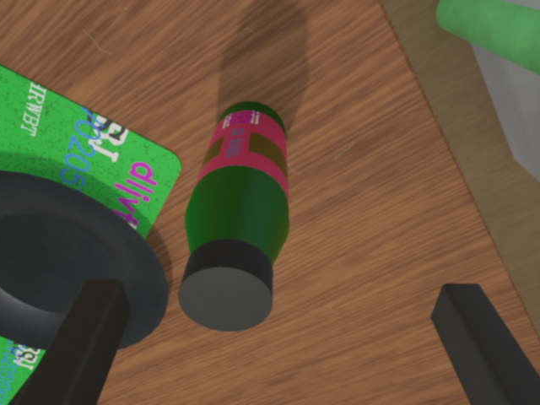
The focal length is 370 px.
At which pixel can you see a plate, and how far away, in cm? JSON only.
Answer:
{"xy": [28, 254], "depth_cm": 27.3}

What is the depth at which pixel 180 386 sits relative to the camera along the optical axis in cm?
37.8

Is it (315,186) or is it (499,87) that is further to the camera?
(499,87)

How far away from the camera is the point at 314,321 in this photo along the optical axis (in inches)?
12.50

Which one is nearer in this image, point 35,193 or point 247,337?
point 35,193

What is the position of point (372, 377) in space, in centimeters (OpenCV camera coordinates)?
(9.9, 17.0, 36.2)

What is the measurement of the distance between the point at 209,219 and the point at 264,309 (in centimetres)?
3.6

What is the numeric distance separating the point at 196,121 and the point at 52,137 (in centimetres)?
8.9

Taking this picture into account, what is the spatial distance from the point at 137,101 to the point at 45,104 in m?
0.05

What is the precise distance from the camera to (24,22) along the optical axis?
0.623 ft

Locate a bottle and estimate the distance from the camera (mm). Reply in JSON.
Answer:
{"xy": [237, 220], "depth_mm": 127}

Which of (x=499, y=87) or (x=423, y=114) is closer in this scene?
(x=423, y=114)

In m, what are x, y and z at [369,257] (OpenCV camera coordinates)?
(0.074, 0.041, 0.275)

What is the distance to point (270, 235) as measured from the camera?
0.13 metres

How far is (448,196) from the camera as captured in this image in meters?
0.24

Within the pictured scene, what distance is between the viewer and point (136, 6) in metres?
0.18

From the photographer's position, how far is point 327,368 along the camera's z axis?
35.5cm

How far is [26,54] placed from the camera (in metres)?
0.20

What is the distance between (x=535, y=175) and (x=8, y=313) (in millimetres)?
1060
